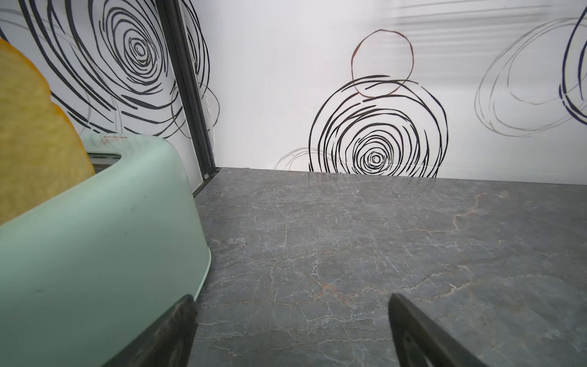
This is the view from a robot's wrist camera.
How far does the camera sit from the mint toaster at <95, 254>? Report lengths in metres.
0.119 metres
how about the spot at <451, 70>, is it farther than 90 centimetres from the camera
No
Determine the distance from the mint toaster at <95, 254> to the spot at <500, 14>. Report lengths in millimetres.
619 millimetres
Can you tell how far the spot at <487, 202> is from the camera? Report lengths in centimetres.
37.6 centimetres
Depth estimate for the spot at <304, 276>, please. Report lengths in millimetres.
261 millimetres
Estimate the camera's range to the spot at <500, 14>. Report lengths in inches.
14.0 inches
